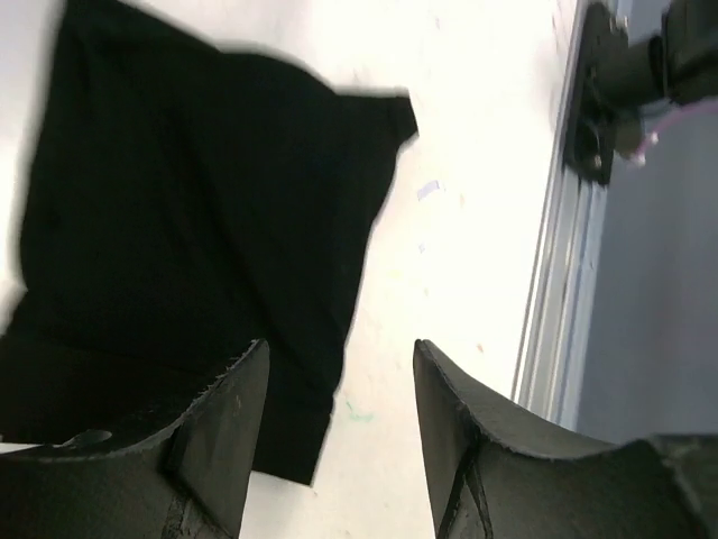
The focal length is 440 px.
Estimate the true distance between the black underwear at column 191, row 225 and the spot at pixel column 352, row 145. -> 4.3 inches
Estimate the true distance between the spot at pixel column 278, row 236 and the spot at pixel column 67, row 135. -> 4.2 inches
Estimate the true distance between the spot at pixel column 284, row 160 and the spot at pixel column 83, row 182. -> 3.9 inches
Estimate the true distance between the spot at pixel column 421, row 140 and the spot at pixel column 374, row 432. -> 8.2 inches
